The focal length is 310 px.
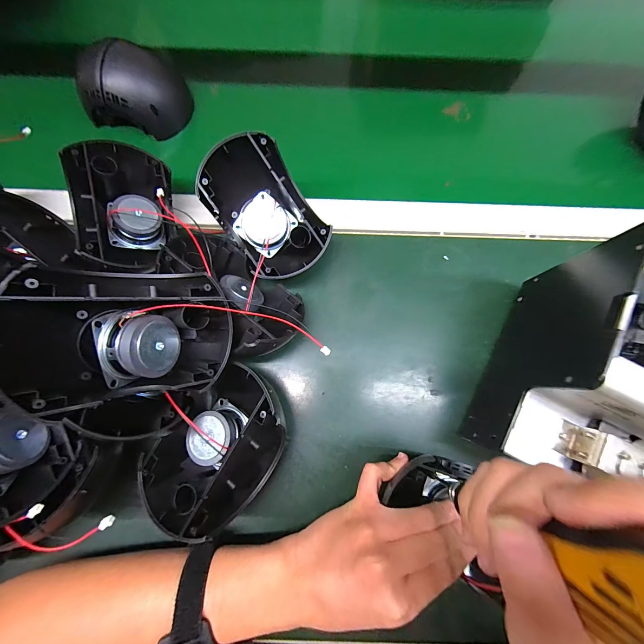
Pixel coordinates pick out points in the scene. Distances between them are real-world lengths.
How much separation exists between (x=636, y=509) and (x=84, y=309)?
0.293 meters

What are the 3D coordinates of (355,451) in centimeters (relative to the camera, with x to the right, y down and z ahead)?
(3.3, 12.8, 30.3)

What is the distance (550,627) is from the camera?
103 mm

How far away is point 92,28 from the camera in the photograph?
0.521 m

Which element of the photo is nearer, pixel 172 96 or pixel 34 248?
pixel 34 248

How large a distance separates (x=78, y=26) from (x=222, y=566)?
2.641 feet

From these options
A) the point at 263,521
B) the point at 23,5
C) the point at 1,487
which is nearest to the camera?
the point at 1,487

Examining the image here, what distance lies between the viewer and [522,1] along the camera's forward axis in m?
0.557

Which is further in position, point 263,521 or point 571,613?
point 263,521

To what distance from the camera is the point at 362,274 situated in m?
0.348

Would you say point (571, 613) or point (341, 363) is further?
point (341, 363)

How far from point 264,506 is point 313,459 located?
2.32 inches

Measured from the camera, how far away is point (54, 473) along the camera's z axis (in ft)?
0.714

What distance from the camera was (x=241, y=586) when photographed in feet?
0.734

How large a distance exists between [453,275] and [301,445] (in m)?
0.248

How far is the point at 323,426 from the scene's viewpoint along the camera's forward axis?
12.11 inches

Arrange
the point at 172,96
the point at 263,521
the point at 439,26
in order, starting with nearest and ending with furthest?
the point at 263,521 < the point at 172,96 < the point at 439,26

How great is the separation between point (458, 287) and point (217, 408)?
28.4cm

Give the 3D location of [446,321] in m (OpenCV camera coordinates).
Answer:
(0.135, 0.000, 0.330)

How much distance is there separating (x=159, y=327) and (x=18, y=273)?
7.9cm

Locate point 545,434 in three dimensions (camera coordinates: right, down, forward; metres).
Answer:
(0.188, 0.095, 0.256)

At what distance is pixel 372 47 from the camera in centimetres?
64.8

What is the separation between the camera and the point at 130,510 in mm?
287
